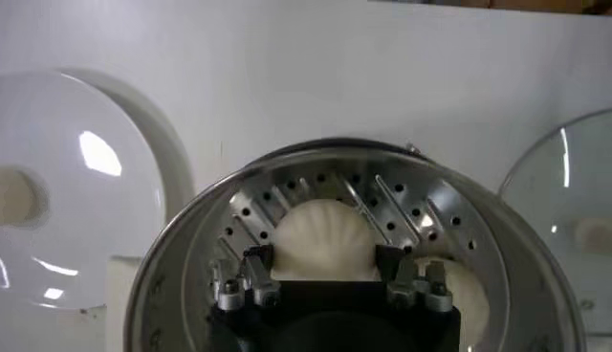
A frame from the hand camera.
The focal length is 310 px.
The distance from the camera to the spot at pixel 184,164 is 0.41 m.
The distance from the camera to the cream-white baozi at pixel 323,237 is 0.22 m.
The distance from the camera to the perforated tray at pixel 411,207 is 0.25 m.
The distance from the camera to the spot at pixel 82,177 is 0.42 m.
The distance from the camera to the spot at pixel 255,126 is 0.40 m.
